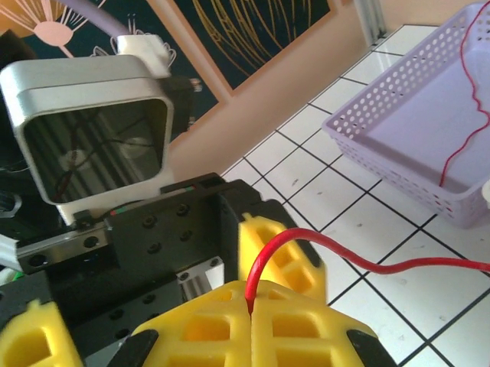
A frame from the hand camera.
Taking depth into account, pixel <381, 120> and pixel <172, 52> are 17.2 inches apart.
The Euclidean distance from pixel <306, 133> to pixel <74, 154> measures 23.5 inches.
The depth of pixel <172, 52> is 24.6 inches.
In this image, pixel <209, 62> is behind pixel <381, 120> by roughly 4.6 inches.
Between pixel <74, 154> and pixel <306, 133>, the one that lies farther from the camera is pixel <306, 133>.
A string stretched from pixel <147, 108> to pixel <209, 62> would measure 24.5 inches.
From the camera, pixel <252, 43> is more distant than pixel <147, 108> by 23.2 inches.
